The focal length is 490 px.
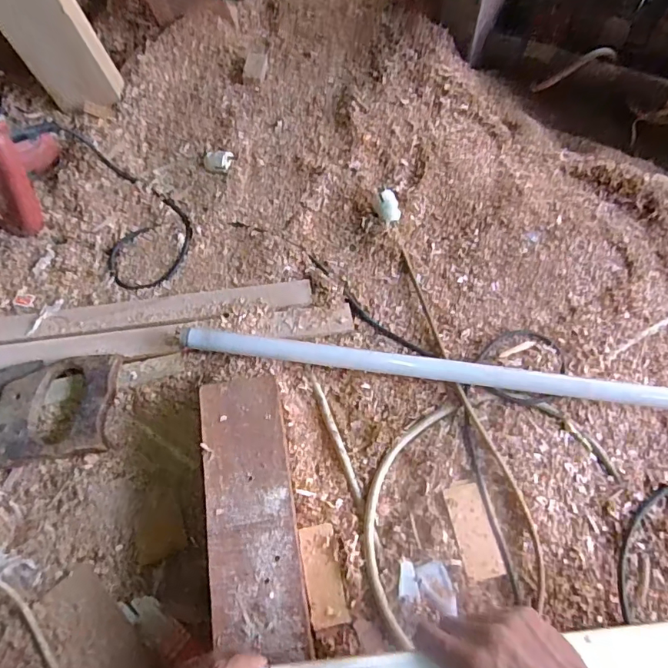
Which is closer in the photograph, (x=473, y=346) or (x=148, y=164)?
(x=473, y=346)

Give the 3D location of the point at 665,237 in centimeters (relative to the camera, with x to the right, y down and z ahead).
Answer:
(48.7, -14.1, 71.4)

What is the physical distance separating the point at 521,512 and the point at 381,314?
0.927ft

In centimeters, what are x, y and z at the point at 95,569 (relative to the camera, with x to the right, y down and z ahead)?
(-25.0, 24.7, 51.1)

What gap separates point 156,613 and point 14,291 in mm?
469

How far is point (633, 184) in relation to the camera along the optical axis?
29.48 inches

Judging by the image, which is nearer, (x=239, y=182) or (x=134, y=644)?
(x=134, y=644)

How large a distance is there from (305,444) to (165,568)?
0.196 metres

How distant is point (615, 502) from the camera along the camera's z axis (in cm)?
54.4

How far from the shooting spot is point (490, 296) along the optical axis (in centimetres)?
65.1

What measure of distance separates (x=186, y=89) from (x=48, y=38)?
0.200m

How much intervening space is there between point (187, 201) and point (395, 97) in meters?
0.379

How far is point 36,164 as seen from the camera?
0.757 metres

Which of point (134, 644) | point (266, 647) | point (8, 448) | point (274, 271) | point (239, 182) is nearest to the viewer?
point (266, 647)

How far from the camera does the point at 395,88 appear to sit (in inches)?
31.72

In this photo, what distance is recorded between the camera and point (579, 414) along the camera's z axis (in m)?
0.584

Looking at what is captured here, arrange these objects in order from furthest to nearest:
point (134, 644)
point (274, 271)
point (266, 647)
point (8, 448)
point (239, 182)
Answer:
point (239, 182) > point (274, 271) > point (8, 448) > point (134, 644) > point (266, 647)

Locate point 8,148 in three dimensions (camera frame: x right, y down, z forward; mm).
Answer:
(-425, -242, 636)

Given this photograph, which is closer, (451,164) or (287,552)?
(287,552)

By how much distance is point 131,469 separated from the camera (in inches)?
22.16

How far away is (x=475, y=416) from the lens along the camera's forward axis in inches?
22.65

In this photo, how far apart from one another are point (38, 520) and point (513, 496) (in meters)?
0.527

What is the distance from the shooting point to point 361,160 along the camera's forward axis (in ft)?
2.433
